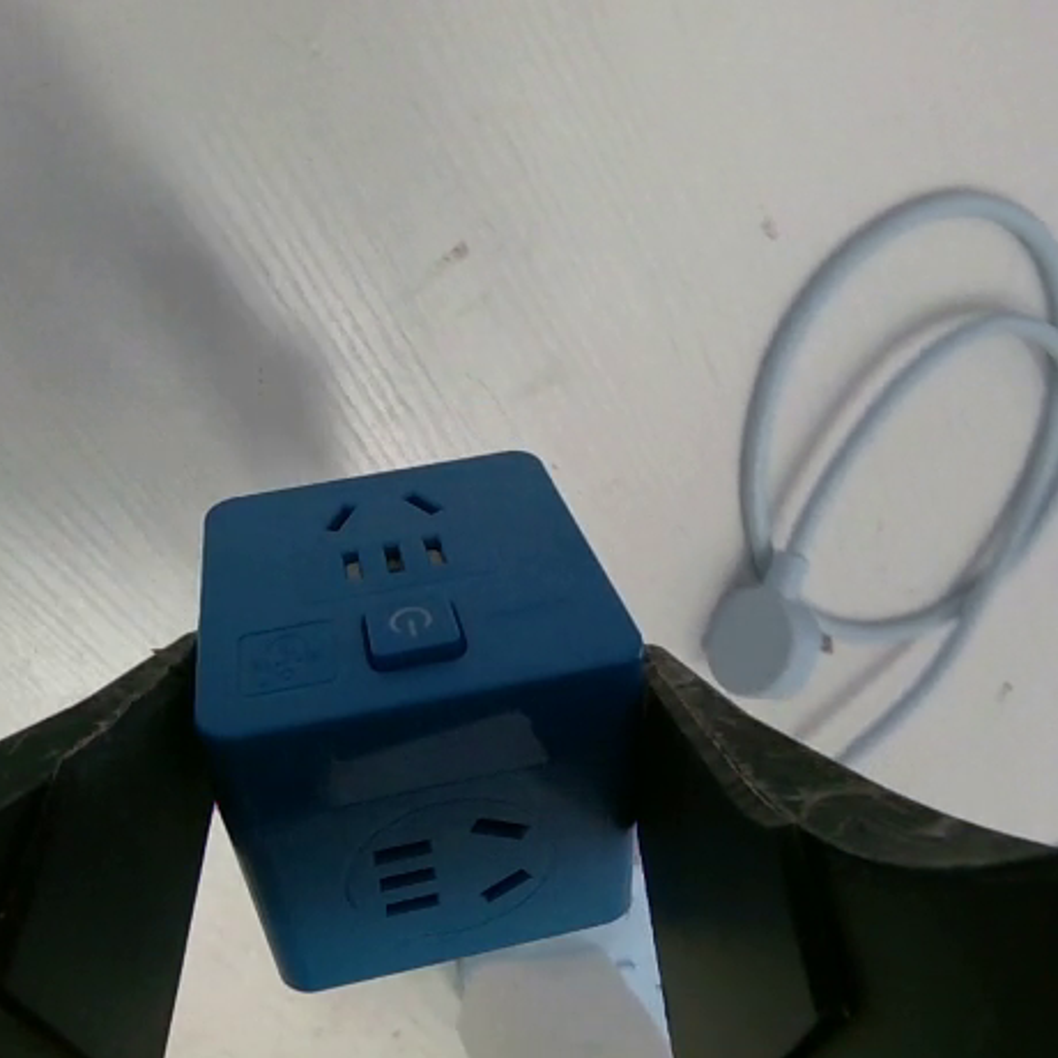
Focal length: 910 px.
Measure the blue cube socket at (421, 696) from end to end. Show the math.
Real size ≈ 7.9 cm
Edges: (371, 477), (480, 950)
Size in the image = √((480 - 371)² + (950 - 477)²) = 485 px
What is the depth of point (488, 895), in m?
0.136
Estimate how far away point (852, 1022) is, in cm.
6.4
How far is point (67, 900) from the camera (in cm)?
8.7
